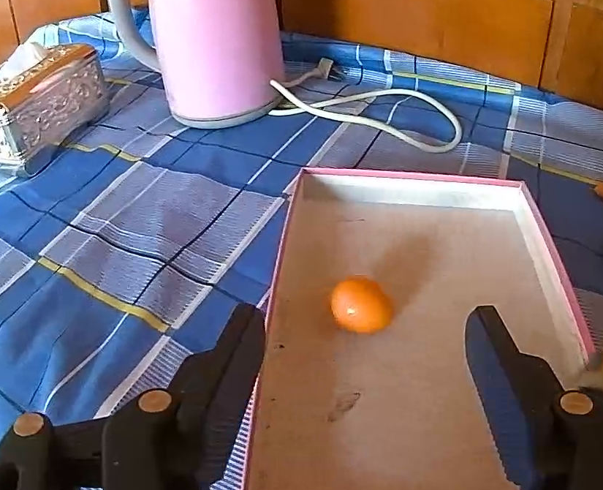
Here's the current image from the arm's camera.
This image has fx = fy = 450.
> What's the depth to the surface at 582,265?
It's 0.30m away.
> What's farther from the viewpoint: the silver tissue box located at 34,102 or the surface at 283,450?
It would be the silver tissue box located at 34,102.
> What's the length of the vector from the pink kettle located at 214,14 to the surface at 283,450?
approx 0.39m
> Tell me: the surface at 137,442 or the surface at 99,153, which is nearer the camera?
The surface at 137,442 is in front.
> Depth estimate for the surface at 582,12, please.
It's 0.40m away.
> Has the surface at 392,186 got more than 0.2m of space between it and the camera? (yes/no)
yes
